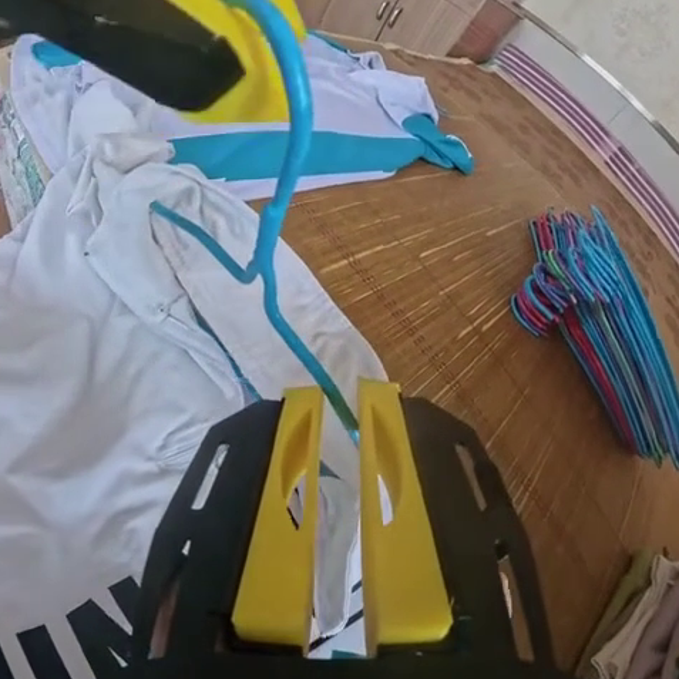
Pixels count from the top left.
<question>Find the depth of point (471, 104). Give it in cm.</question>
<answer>Looks like 137 cm.</answer>
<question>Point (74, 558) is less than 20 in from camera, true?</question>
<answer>yep</answer>
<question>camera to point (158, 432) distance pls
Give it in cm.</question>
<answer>Approximately 33 cm.</answer>
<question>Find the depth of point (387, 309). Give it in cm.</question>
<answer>Approximately 54 cm.</answer>
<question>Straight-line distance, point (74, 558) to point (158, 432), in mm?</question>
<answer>131 mm or so.</answer>
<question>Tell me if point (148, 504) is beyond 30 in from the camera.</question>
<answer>nope</answer>
